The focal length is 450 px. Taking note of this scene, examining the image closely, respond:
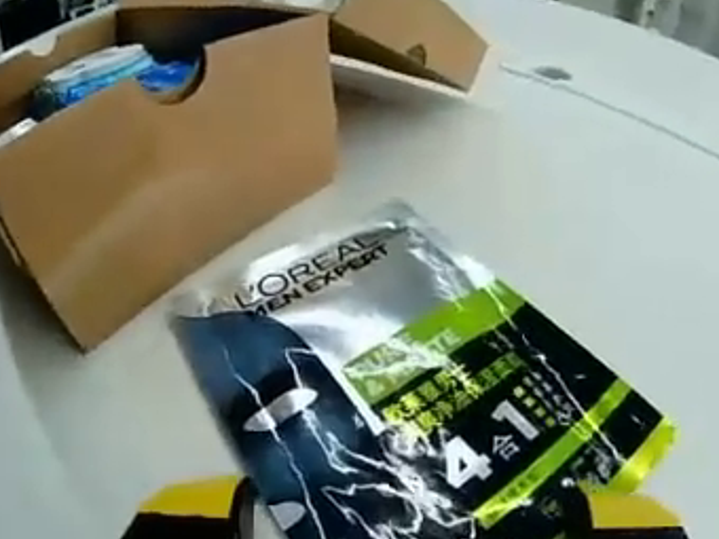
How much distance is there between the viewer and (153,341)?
0.531ft

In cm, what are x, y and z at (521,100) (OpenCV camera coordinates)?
(12.7, -13.7, 32.2)

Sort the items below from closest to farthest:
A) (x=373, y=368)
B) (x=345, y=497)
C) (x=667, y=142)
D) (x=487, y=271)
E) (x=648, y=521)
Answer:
(x=648, y=521) → (x=345, y=497) → (x=373, y=368) → (x=487, y=271) → (x=667, y=142)

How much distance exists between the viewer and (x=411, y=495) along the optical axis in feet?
0.38

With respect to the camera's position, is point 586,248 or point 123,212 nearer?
point 123,212

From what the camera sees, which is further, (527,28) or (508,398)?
(527,28)

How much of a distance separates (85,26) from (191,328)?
1.092ft

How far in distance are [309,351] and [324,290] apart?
1.13 inches

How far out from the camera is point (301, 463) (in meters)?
0.12

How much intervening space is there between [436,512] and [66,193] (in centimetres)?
15.3

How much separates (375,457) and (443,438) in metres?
0.02

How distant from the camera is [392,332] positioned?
0.511 ft

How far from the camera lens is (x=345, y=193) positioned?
22.7cm

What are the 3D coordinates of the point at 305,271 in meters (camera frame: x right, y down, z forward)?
(-0.022, 0.001, 0.181)

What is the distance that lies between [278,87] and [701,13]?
78.26 inches

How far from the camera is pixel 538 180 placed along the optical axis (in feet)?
0.77

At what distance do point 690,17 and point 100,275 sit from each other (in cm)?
208.5

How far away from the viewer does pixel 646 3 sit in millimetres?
2263

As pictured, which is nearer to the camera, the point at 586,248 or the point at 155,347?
the point at 155,347

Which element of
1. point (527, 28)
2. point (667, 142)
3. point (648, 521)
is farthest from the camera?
point (527, 28)

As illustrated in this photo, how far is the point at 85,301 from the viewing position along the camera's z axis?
0.486 feet

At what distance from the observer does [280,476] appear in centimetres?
12.1

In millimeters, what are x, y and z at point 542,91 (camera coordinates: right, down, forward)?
(153, -154, 337)
